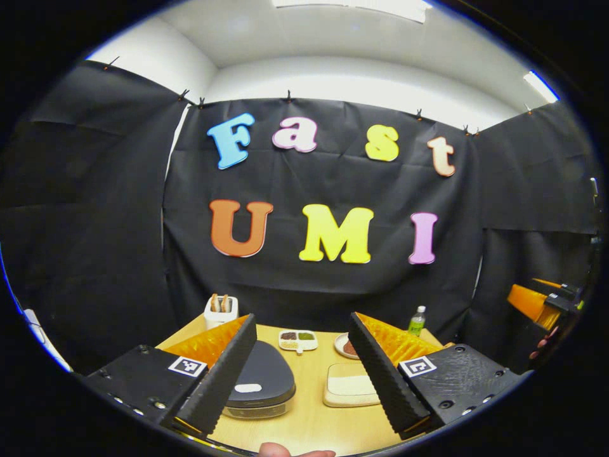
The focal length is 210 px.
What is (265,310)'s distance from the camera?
2.857 feet

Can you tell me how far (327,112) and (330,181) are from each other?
1.436 ft

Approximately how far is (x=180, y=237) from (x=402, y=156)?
1213 millimetres

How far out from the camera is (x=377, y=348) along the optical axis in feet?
0.289

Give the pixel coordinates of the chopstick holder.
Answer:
(221, 311)

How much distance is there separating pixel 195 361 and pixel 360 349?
101 millimetres

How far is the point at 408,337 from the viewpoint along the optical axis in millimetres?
94

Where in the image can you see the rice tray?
(349, 385)

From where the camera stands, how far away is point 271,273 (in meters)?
0.894

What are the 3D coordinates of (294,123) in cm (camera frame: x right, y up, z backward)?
(-5.0, 59.9, -89.2)

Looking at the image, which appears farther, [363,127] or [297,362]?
[363,127]

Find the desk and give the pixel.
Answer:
(309, 422)

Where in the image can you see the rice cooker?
(260, 379)

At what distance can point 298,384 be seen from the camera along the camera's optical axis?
0.405 m

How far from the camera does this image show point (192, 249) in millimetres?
888

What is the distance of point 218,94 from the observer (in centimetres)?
99.3

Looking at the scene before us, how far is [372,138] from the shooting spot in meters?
0.886

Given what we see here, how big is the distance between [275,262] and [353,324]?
79.5 cm

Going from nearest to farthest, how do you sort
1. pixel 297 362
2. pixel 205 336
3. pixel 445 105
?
1. pixel 205 336
2. pixel 297 362
3. pixel 445 105

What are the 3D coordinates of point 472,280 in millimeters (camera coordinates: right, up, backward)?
(898, -312, -767)

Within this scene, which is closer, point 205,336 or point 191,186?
point 205,336
